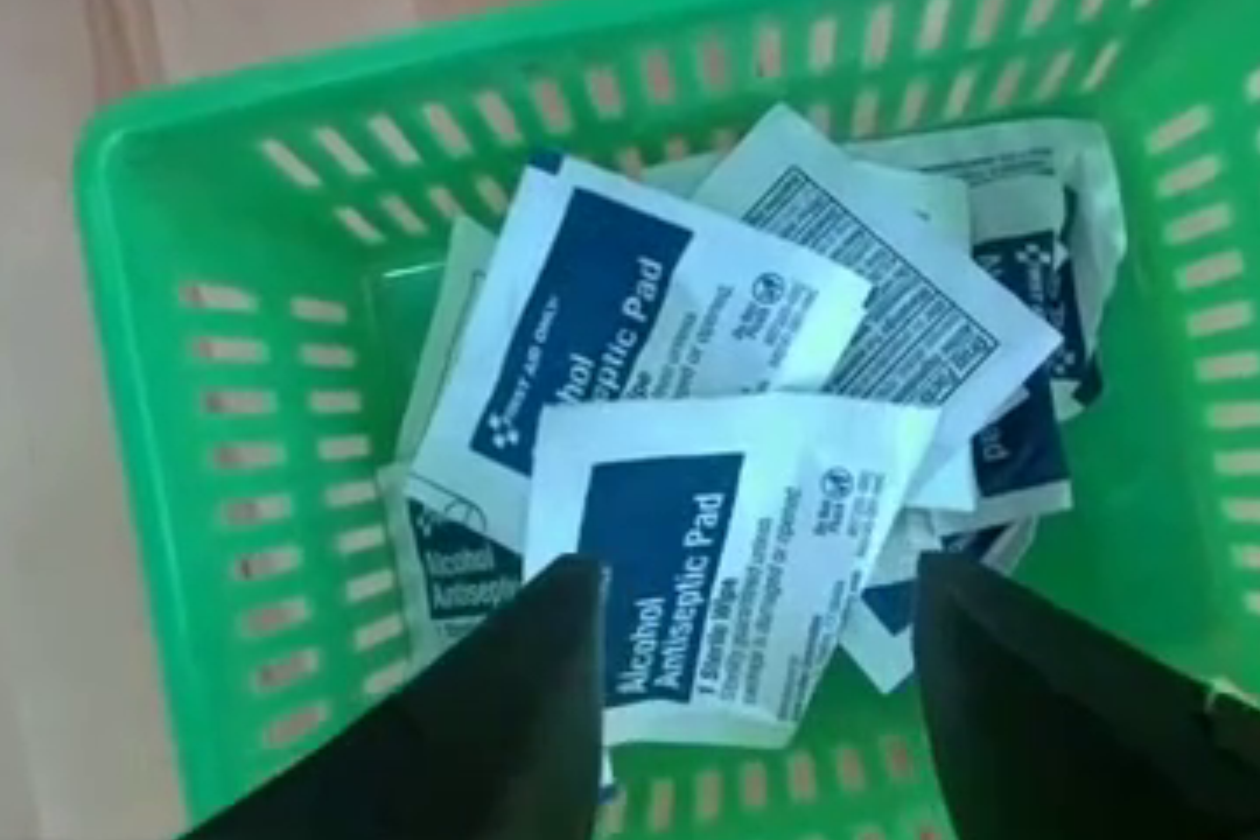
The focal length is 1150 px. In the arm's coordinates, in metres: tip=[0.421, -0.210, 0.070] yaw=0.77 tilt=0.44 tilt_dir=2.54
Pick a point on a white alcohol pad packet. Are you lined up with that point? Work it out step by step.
White alcohol pad packet: at (726, 498)
Going straight down, the gripper lands at: (784, 594)
Gap right in the picture ≈ -0.007 m
Gap up in the picture ≈ 0.011 m
Picture right, in the arm's axes = (cos(yaw), sin(yaw)) = (cos(0.77), sin(0.77)) = (0.718, 0.696)
Picture up, in the arm's axes = (-sin(yaw), cos(yaw)) = (-0.696, 0.718)
Move = gap right × picture right + gap up × picture up = -0.007 × (0.718, 0.696) + 0.011 × (-0.696, 0.718) = (-0.013, 0.003) m
Goal = tip + move = (0.421, -0.210) + (-0.013, 0.003) = (0.408, -0.207) m
Distance to move = √((-0.013)² + 0.003²) = 0.013 m
Lined up (within 0.02 m)? 0.013 < 0.02, so yes
